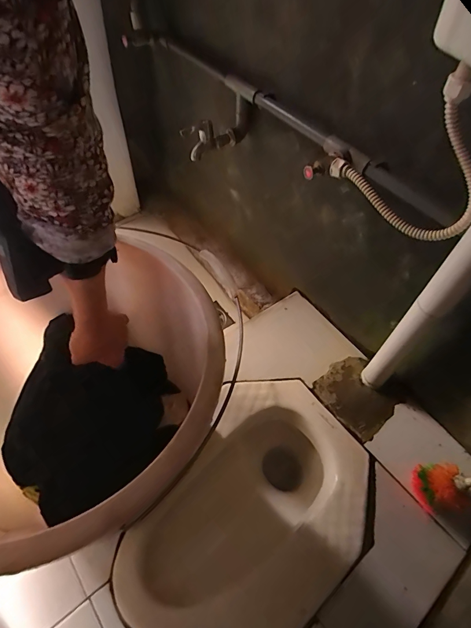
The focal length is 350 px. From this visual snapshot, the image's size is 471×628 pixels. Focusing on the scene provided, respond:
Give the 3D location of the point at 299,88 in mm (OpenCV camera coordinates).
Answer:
(110, -386, 595)

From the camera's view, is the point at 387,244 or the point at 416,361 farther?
the point at 416,361

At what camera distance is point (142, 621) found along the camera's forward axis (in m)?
0.52

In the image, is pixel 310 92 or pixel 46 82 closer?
pixel 46 82

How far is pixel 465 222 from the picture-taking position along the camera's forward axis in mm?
438

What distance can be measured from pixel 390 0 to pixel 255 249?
627 millimetres

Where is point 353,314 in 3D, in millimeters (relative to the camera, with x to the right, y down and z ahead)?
(263, 0, 776)

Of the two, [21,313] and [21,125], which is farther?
[21,313]

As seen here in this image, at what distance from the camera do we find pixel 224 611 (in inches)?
21.36

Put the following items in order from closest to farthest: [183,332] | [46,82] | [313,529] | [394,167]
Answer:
[46,82]
[183,332]
[394,167]
[313,529]

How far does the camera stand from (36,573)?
0.54 metres

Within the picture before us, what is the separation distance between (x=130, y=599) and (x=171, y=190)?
1.06 m

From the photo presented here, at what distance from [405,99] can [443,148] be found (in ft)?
0.29

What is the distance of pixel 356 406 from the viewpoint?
0.71 metres

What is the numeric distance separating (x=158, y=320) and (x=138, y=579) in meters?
0.40

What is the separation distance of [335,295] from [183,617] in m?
0.64

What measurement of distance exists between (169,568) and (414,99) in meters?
0.76

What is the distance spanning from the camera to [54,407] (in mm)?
550

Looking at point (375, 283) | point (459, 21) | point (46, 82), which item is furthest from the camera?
point (375, 283)

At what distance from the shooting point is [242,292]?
104.6 cm

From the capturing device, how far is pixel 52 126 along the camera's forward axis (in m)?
0.25

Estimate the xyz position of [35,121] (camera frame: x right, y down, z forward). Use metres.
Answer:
(-0.137, -0.132, 0.246)

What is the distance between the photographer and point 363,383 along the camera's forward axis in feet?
2.46
